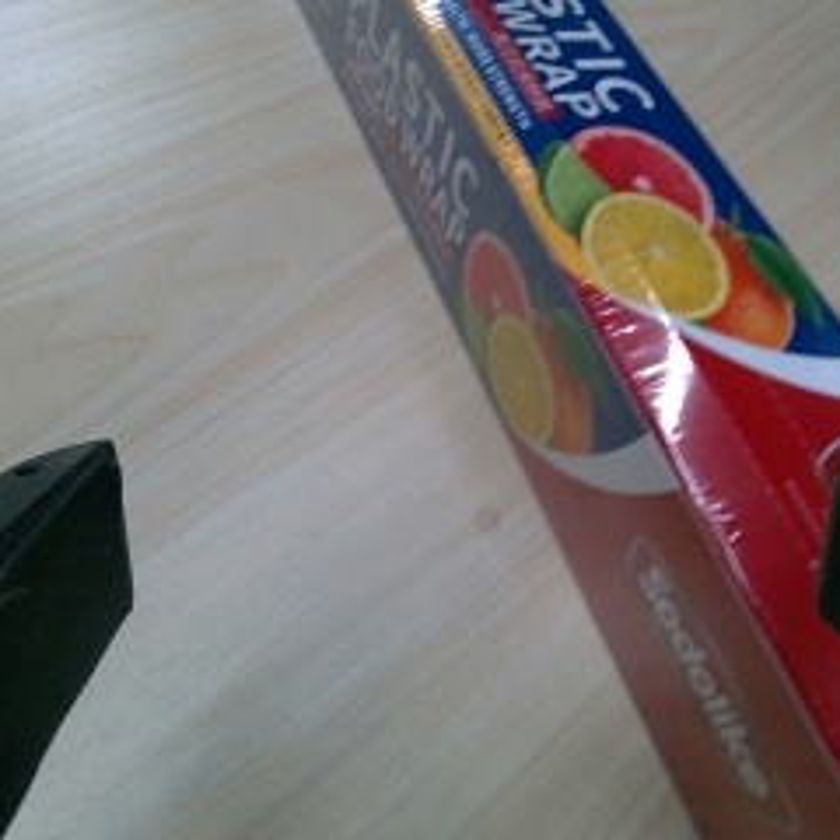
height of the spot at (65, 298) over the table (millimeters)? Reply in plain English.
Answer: Its height is 0mm.
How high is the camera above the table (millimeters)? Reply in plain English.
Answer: It's 161mm up.
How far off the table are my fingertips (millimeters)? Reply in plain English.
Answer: The drop is 60mm.
